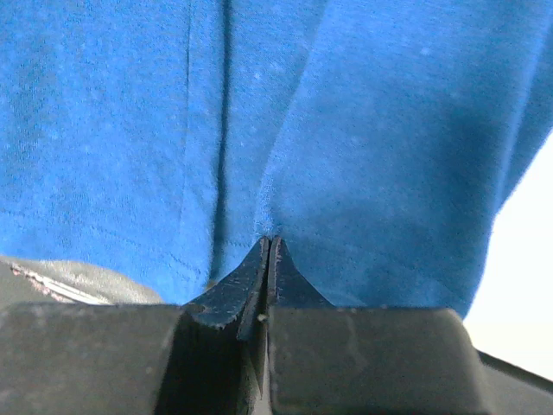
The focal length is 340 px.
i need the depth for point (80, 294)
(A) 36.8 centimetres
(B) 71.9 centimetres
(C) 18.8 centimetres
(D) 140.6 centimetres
(C) 18.8 centimetres
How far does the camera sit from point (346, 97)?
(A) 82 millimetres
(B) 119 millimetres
(B) 119 millimetres
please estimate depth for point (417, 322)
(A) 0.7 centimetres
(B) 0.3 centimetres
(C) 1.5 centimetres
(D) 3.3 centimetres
(D) 3.3 centimetres
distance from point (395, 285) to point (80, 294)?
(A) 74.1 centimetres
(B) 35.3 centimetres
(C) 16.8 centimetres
(C) 16.8 centimetres
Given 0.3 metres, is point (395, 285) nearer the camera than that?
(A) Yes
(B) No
(A) Yes
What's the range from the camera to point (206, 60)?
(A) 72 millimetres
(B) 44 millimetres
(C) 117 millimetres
(C) 117 millimetres
